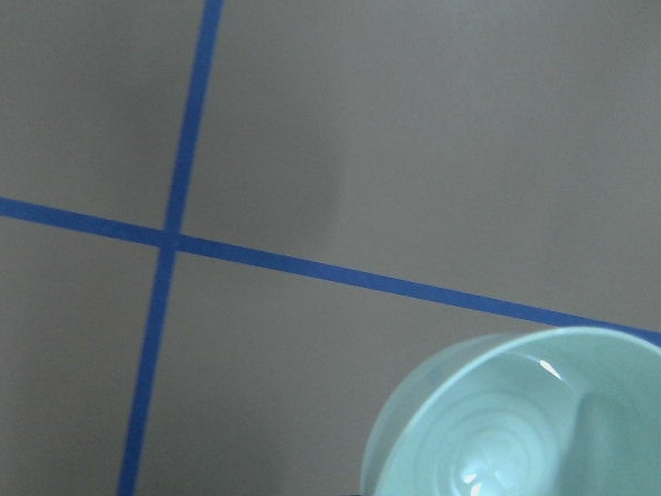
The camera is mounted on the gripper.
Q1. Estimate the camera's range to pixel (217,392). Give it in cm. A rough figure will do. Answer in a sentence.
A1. The z-distance from the camera to pixel (217,392) is 32cm.

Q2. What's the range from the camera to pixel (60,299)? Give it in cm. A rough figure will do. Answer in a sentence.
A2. Pixel (60,299) is at a depth of 30cm.

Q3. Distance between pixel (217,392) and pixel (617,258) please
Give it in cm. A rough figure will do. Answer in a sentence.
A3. The direct distance between pixel (217,392) and pixel (617,258) works out to 29cm.

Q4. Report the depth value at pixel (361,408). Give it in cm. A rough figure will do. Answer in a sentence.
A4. The distance between the camera and pixel (361,408) comes out to 34cm.

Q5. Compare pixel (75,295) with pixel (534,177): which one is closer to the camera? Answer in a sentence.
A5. Between pixel (75,295) and pixel (534,177), the lens is nearest to pixel (75,295).

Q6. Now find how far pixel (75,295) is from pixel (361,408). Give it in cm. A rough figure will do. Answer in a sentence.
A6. A string stretched from pixel (361,408) to pixel (75,295) would measure 19cm.

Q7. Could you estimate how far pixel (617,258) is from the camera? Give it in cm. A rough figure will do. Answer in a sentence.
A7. Pixel (617,258) sits 37cm from the camera.

